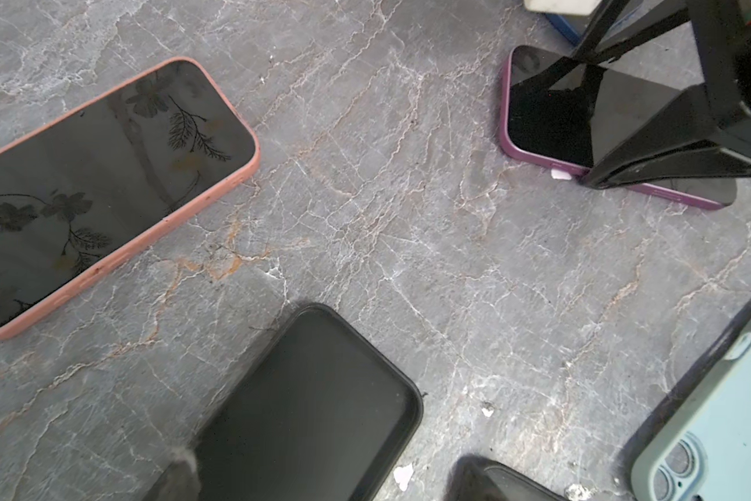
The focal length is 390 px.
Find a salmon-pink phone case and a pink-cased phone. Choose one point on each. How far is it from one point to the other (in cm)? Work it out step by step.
Salmon-pink phone case: at (62, 207), depth ≈ 18.0 cm
Pink-cased phone: at (236, 178), depth ≈ 19.7 cm
Gap across the image ≈ 7.9 cm
Depth gap = 19.7 − 18.0 = 1.7 cm
Distance = √(gap across the image² + depth gap²) = √(7.9² + 1.7²) = 8.1 cm
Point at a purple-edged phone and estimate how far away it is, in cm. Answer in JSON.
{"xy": [562, 124], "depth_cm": 22.8}
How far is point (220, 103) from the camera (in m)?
0.205
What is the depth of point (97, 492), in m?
0.161
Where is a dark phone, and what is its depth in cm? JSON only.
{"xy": [302, 443], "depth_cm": 17.2}
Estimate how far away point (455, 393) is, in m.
0.189
